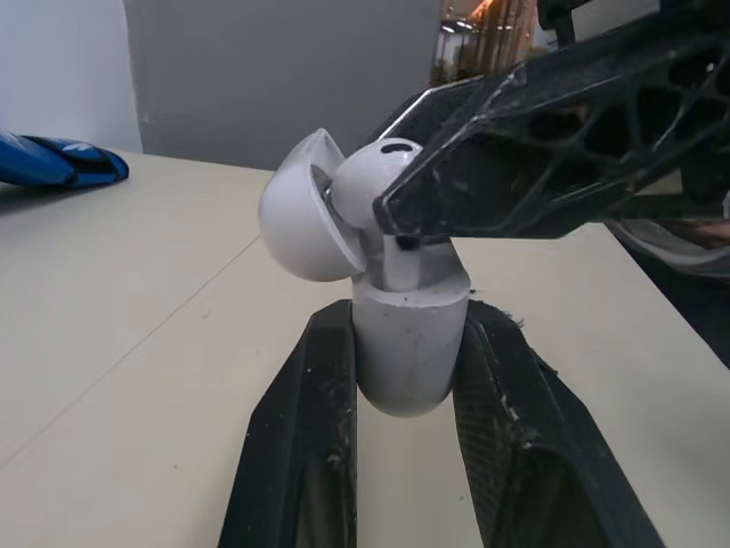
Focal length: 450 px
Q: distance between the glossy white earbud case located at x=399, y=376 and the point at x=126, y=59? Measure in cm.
About 86.8 cm.

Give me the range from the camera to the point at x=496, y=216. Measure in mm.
About 65 mm.

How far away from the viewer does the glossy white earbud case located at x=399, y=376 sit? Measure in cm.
About 7.6 cm.

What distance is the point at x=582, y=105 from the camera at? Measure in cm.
About 6.3 cm.

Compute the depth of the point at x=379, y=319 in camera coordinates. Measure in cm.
About 7.3 cm.

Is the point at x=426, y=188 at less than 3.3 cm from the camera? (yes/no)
No.

